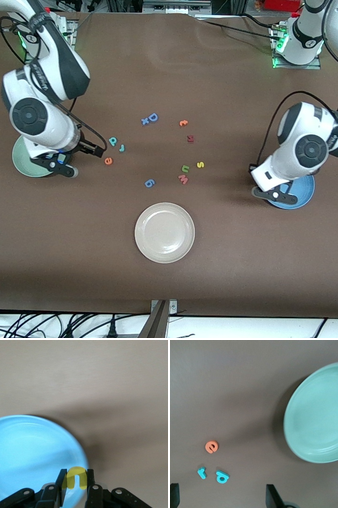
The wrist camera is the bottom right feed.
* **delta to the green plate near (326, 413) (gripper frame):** right 205 mm, up 84 mm, forward 155 mm
